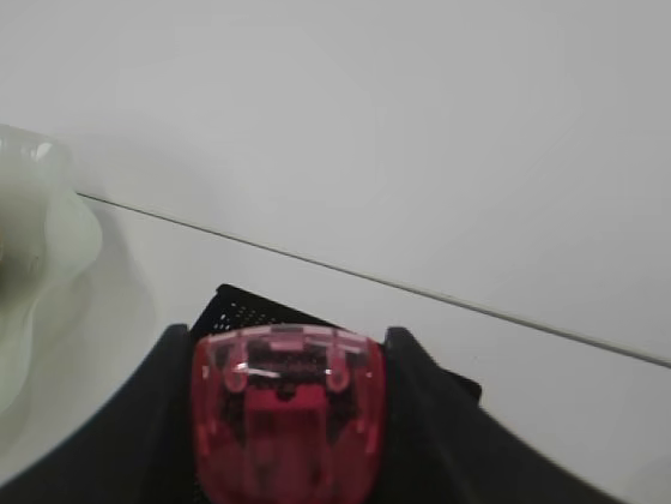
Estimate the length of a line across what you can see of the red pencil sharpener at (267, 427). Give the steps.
Physical span ≈ 3.1 cm
Opposite edges: (194, 427), (382, 427)
Apparent span = 382 − 194 = 188 px
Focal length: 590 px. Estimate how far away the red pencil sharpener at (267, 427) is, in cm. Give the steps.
Depth = focal length × physical span ÷ apparent span = 590 × 3.1 ÷ 188 = 9.7 cm
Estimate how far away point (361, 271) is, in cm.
28.1
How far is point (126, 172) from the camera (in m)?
0.36
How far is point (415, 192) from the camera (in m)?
0.31
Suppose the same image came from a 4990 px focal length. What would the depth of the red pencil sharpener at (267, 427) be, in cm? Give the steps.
Depth = focal length × physical span ÷ apparent span = 4990 × 3.1 ÷ 188 = 82.3 cm
